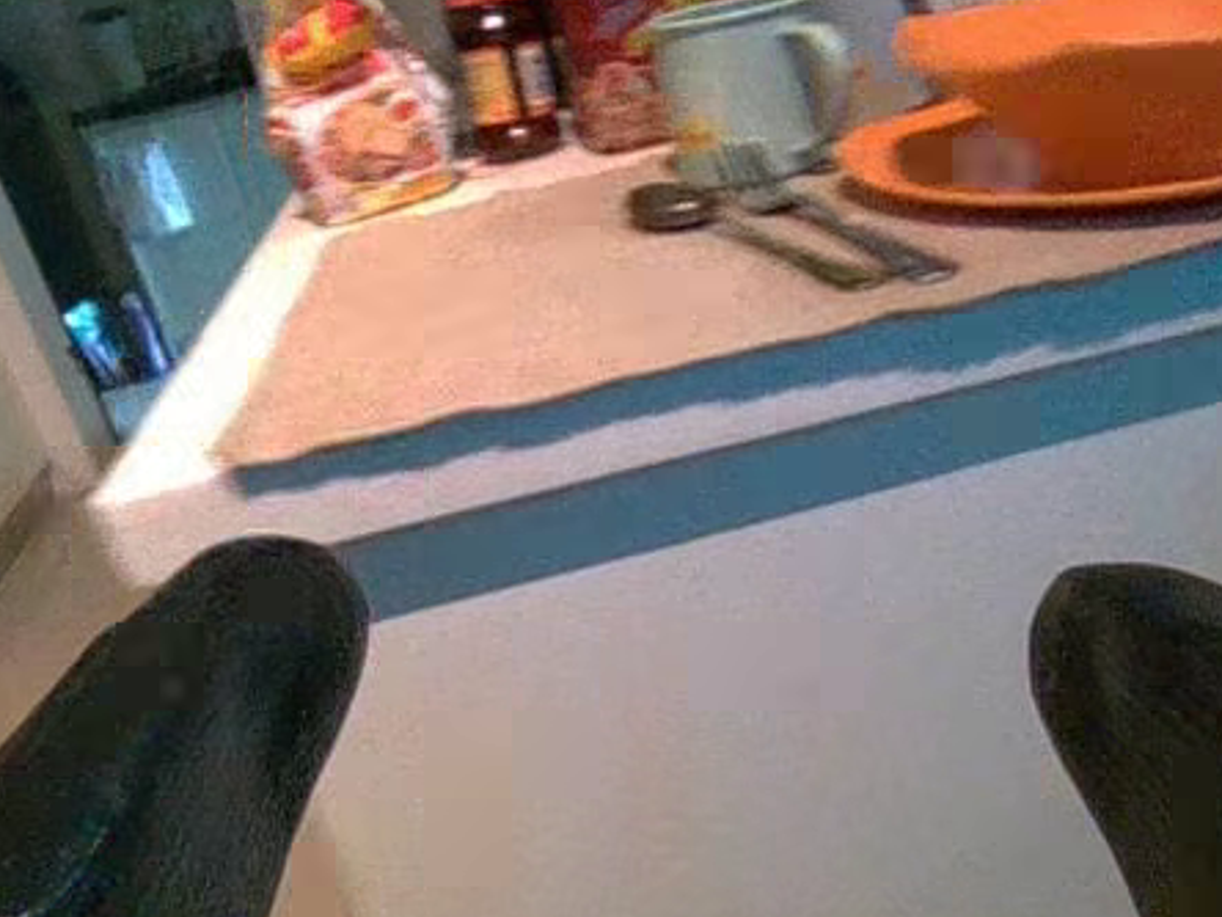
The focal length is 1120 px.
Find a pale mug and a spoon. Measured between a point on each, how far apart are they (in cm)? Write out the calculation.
Pale mug: pixel (749, 70), depth ≈ 48.8 cm
Spoon: pixel (664, 207), depth ≈ 48.1 cm
Gap in the image plane ≈ 7.3 cm
Depth gap = 48.8 − 48.1 = 0.7 cm
Straight-line distance = √(gap in the image plane² + depth gap²) = √(7.3² + 0.7²) = 7.3 cm
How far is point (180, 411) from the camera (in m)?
0.416
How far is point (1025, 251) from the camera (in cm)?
35.8
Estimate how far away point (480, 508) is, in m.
0.361
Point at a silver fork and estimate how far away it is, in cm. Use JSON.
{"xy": [744, 166], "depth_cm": 50.8}
